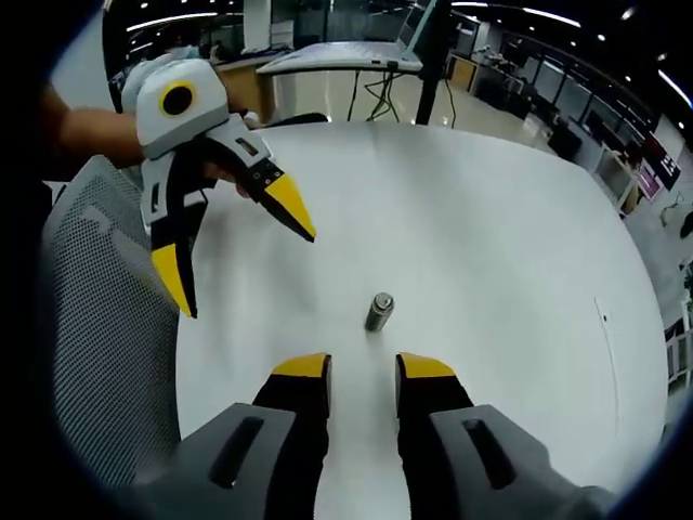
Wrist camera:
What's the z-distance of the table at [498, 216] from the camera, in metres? 0.289
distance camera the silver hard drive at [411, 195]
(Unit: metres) No silver hard drive in this image.
